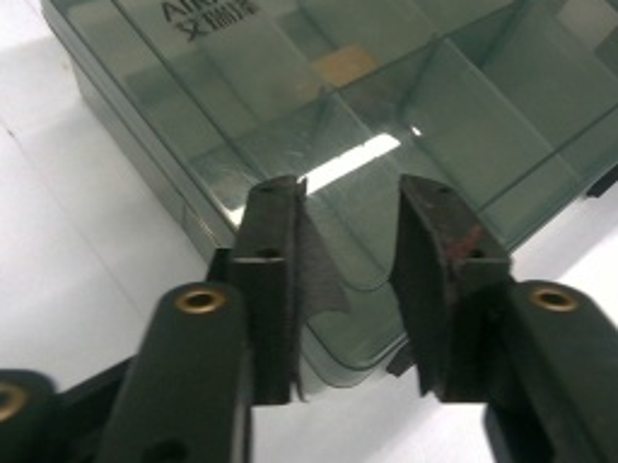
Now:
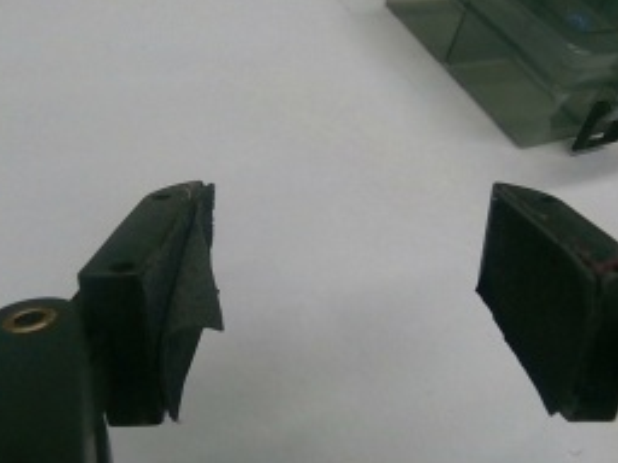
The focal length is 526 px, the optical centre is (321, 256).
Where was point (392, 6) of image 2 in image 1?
[90, 103]
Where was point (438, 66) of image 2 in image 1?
[177, 231]
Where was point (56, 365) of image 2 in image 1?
on the gripper
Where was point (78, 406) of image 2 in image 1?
on the gripper
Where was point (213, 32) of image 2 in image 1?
out of view
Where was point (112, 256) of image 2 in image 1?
on the gripper
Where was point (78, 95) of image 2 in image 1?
out of view
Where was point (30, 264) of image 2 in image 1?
out of view
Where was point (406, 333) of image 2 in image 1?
out of view
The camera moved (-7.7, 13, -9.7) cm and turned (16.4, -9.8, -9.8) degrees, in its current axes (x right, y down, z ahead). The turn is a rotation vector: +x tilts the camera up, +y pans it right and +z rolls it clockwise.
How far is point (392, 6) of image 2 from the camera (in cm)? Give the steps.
In image 1: (90, 103)
Lens distortion: small
With the camera's turn undone = (90, 103) rotated by (-16.4, 9.8, 9.8) degrees = (213, 235)
Parallax in y = 235 - 6 = 229 px
Pixels from centre = 235 - 256 = -21 px
Depth = (focal length * move down - pixels from centre * move ahead) / parallax = (526 * 13 - (-21) * (-9.7)) / 229 = (6838 - 203.7) / 229 = 6634.3 / 229 = 29.0 cm
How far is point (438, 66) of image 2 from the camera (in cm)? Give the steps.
In image 1: (177, 231)
Lens distortion: small
With the camera's turn undone = (177, 231) rotated by (-16.4, 9.8, 9.8) degrees = (262, 365)
Parallax in y = 365 - 66 = 299 px
Pixels from centre = 365 - 256 = 109 px
Depth = (focal length * move down - pixels from centre * move ahead) / parallax = (526 * 13 - 109 * (-9.7)) / 299 = (6838 - (-1057.3)) / 299 = 7895.3 / 299 = 26.4 cm
